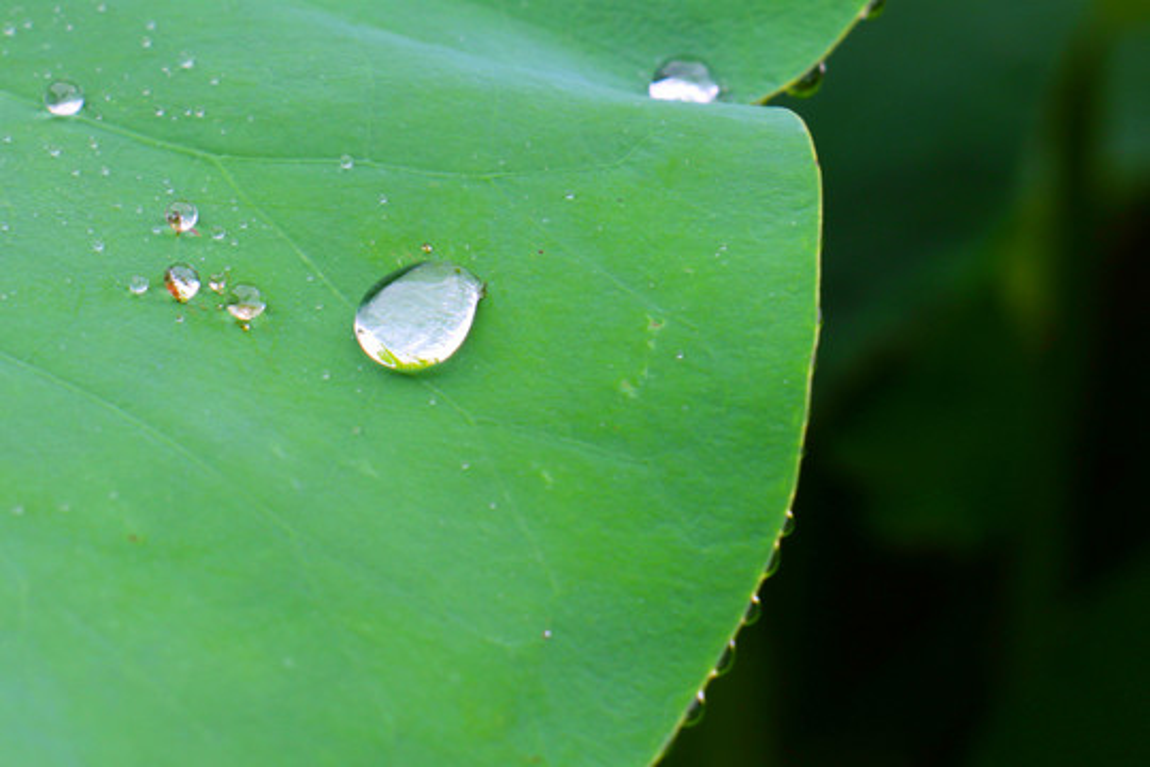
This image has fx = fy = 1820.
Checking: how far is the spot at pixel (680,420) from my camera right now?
18.3 centimeters
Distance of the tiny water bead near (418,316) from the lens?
18.7 centimeters
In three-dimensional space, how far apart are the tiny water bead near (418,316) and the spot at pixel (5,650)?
5.2 centimeters
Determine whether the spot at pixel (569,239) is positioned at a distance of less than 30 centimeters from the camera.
yes
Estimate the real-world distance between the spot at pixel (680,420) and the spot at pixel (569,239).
2.3 centimeters
